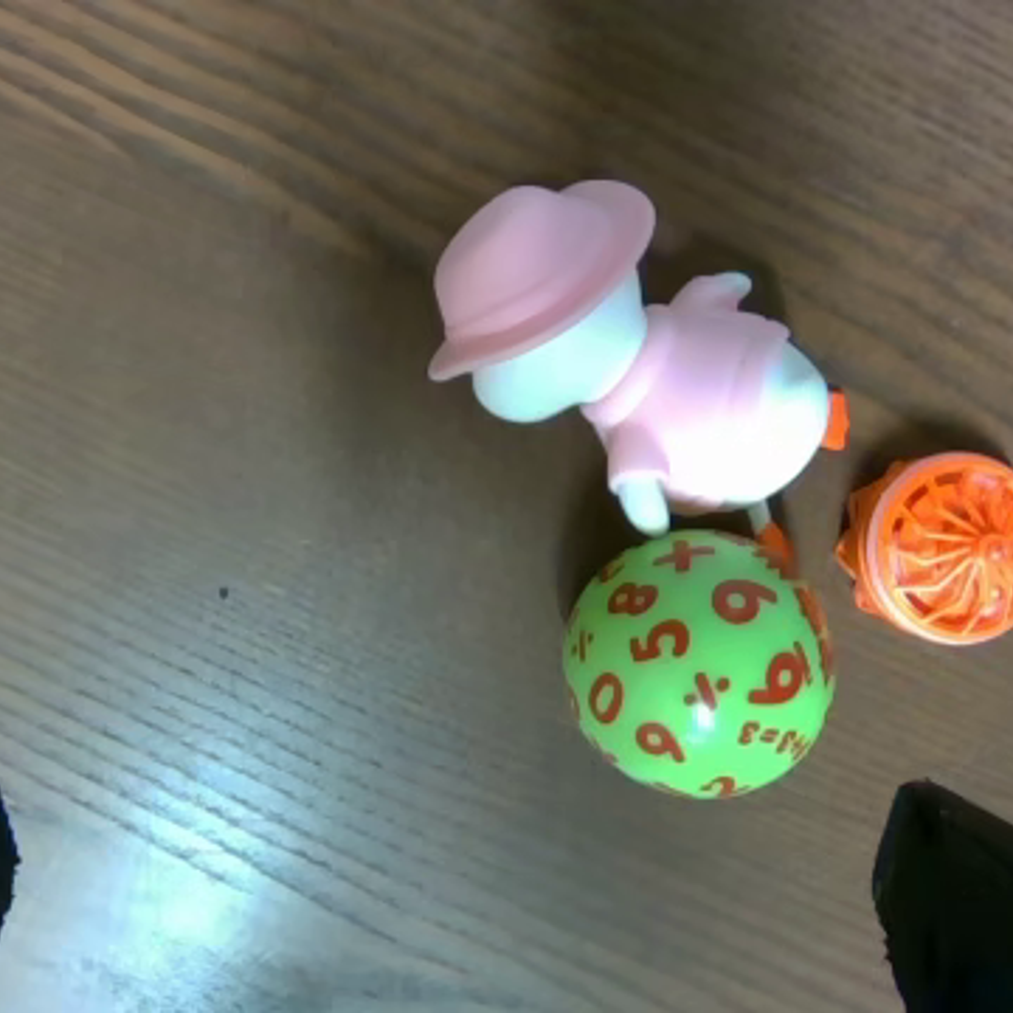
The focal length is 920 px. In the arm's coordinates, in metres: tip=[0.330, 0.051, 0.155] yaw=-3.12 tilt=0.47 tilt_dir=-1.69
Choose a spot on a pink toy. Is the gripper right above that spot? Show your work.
Pink toy: at (713, 412)
Spot straight below the gripper: (382, 630)
Offset right in the picture ≈ 0.079 m
Offset up in the picture ≈ 0.058 m
Picture right, in the arm's axes = (cos(yaw), sin(yaw)) = (cos(-3.12), sin(-3.12)) = (-1.000, -0.022)
Picture up, in the arm's axes = (-sin(yaw), cos(yaw)) = (0.022, -1.000)
Move = offset right * picture right + offset up * picture up = 0.079 * (-1.000, -0.022) + 0.058 * (0.022, -1.000) = (-0.078, -0.060) m
Target = tip + move = (0.330, 0.051) + (-0.078, -0.060) = (0.252, -0.009) m
Length of the move = sqrt((-0.078)^2 + (-0.060)^2) = 0.098 m
Lined up (within 0.02 m)? 0.098 >= 0.02, so no
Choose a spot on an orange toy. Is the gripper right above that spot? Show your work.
Orange toy: at (944, 550)
Spot straight below the gripper: (382, 630)
Offset right in the picture ≈ 0.150 m
Offset up in the picture ≈ 0.025 m
Picture right, in the arm's axes = (cos(yaw), sin(yaw)) = (cos(-3.12), sin(-3.12)) = (-1.000, -0.022)
Picture up, in the arm's axes = (-sin(yaw), cos(yaw)) = (0.022, -1.000)
Move = offset right * picture right + offset up * picture up = 0.150 * (-1.000, -0.022) + 0.025 * (0.022, -1.000) = (-0.149, -0.028) m
Target = tip + move = (0.330, 0.051) + (-0.149, -0.028) = (0.181, 0.023) m
Length of the move = sqrt((-0.149)^2 + (-0.028)^2) = 0.152 m
Lined up (within 0.02 m)? 0.152 >= 0.02, so no
